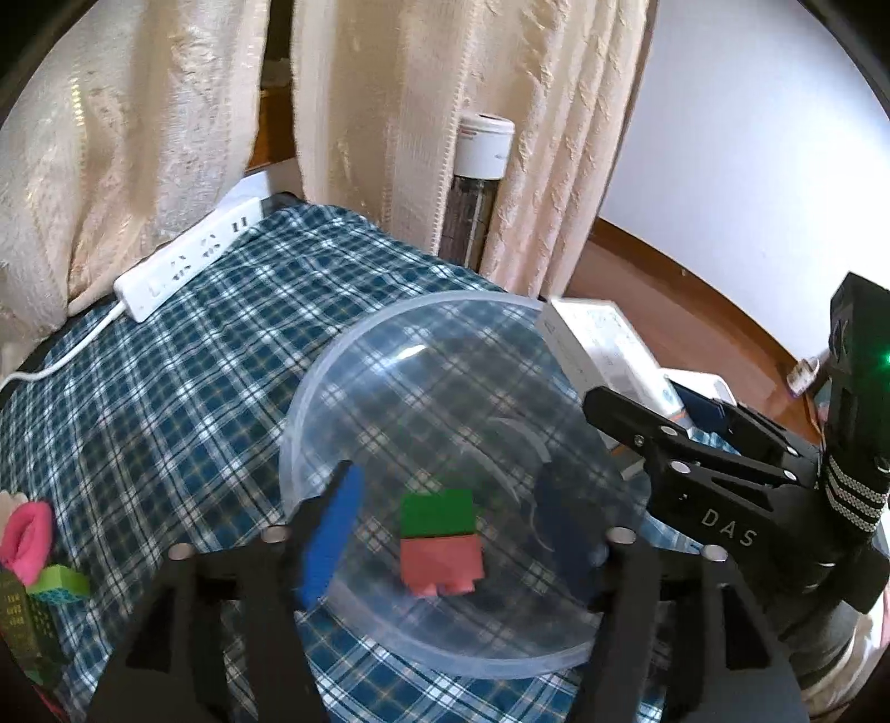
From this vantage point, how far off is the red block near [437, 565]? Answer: 4.8 in
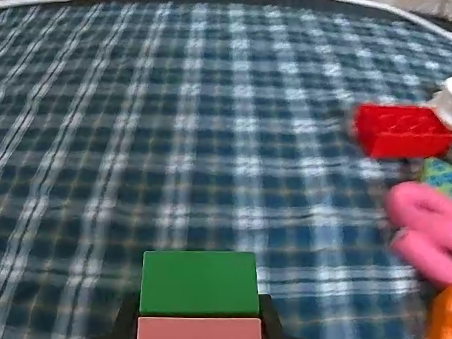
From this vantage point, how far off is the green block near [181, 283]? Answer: 4.3 in
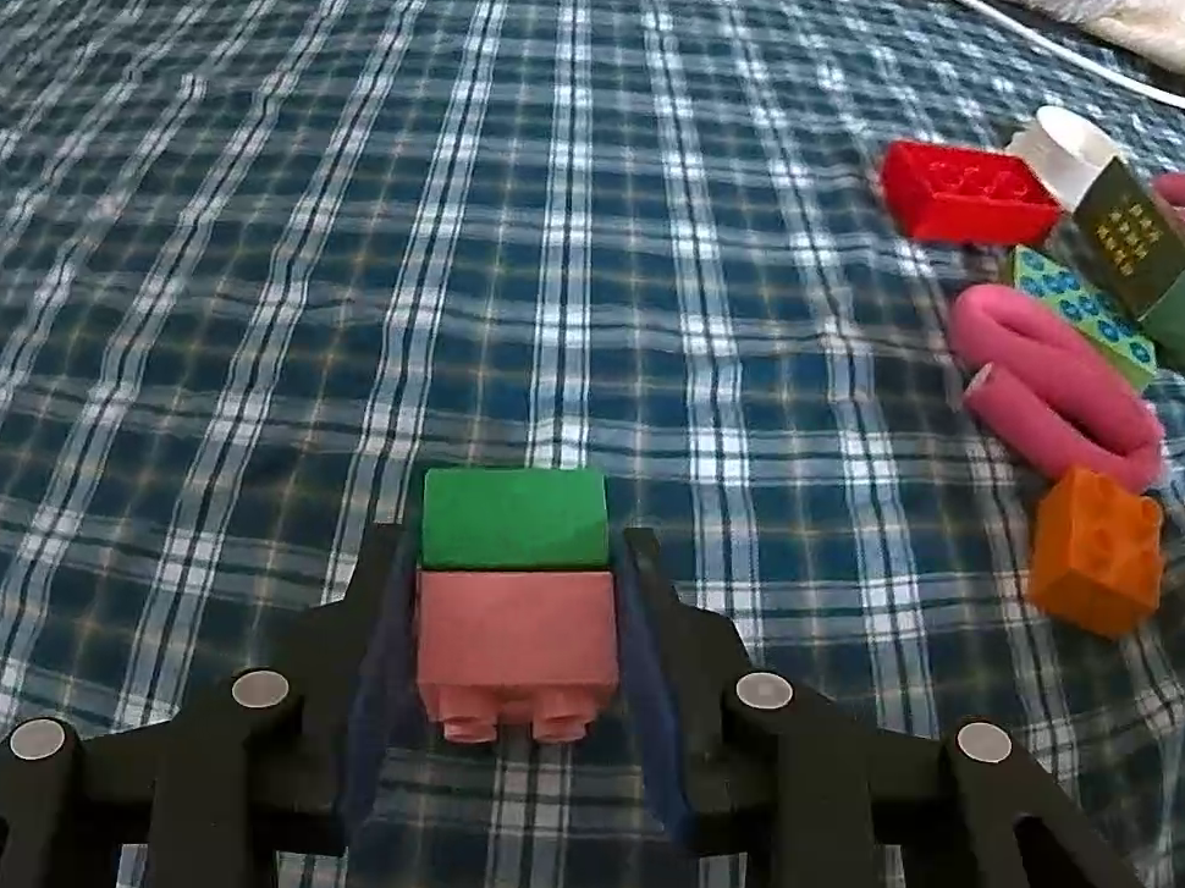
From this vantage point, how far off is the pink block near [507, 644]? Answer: 3.7 in
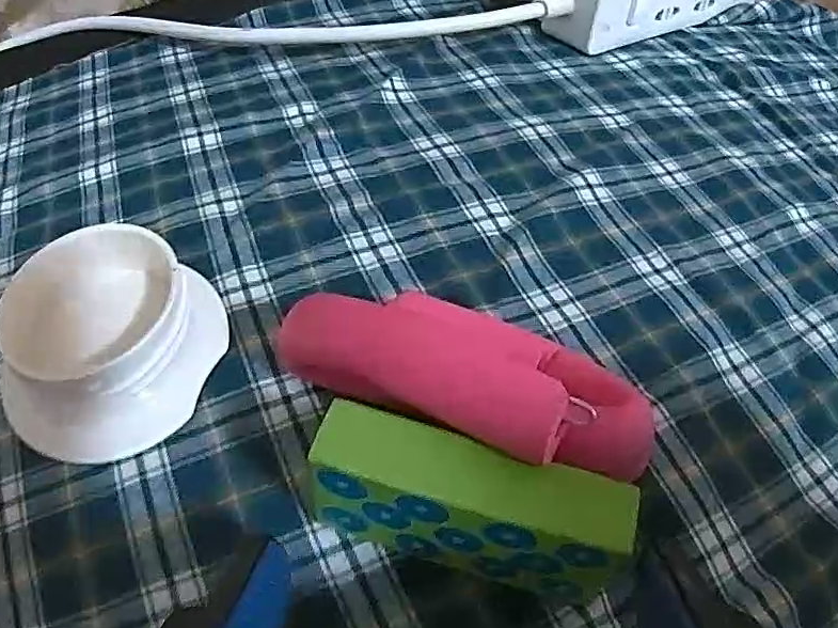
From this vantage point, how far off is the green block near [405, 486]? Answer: 4.5 in
